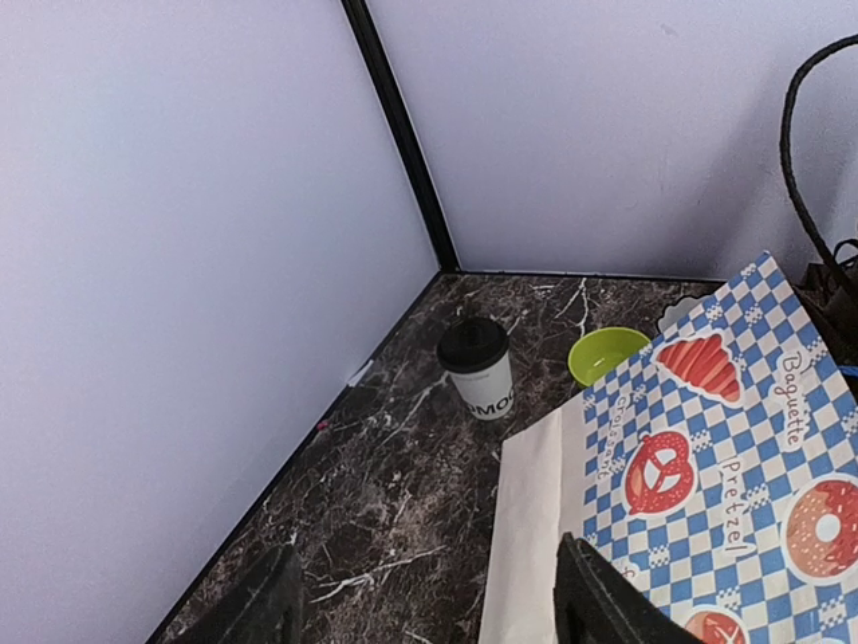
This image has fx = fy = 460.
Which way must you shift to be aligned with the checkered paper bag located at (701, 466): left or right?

Right, no doubt.

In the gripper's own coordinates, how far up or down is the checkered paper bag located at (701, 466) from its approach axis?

It's 2.6in down.

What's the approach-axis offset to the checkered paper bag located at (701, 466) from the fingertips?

About 3.8in.

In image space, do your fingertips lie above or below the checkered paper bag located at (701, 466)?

In the image, the fingertips are below the checkered paper bag located at (701, 466).

